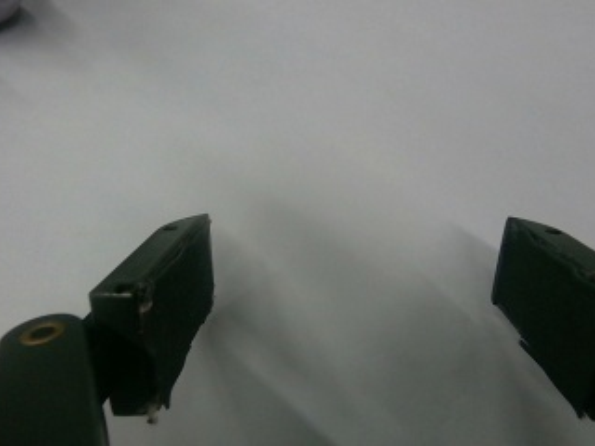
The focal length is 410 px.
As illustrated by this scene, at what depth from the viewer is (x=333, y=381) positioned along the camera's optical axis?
9.9 centimetres

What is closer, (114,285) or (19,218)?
(114,285)

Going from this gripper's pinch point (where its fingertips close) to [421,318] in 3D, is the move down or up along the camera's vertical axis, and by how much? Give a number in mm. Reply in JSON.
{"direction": "down", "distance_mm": 19}

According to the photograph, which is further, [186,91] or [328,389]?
[186,91]

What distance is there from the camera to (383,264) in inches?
4.58

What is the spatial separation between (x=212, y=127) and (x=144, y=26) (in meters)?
0.069

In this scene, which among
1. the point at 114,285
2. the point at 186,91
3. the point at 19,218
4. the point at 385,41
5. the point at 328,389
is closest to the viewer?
the point at 114,285

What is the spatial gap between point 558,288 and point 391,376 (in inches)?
1.78

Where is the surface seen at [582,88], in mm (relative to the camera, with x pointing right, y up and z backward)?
(121, 57, -165)

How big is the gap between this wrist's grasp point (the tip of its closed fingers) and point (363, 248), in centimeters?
0.9

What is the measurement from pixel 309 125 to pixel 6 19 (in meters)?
0.137

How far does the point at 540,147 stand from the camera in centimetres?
14.5

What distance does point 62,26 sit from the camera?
171 millimetres

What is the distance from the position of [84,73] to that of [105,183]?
2.21 inches

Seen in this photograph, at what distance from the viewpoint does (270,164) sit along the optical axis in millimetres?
135

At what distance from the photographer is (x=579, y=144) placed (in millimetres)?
146

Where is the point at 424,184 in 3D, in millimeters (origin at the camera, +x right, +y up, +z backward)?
(42, 13, -133)

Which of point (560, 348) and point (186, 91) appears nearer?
point (560, 348)

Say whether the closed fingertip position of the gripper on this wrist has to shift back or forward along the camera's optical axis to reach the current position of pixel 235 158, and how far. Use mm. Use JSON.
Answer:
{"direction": "forward", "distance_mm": 24}

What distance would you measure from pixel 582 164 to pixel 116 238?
15.9cm

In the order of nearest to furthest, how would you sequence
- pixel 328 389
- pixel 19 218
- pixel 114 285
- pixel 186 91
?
pixel 114 285 < pixel 328 389 < pixel 19 218 < pixel 186 91

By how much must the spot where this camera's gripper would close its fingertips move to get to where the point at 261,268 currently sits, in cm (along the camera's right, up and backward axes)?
(-2.3, -0.6, -0.2)

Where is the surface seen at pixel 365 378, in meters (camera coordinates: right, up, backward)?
(0.017, -0.038, -0.099)

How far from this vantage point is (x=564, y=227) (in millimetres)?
126

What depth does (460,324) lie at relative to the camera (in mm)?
107

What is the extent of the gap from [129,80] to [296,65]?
65 mm

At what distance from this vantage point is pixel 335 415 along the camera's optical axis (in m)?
0.094
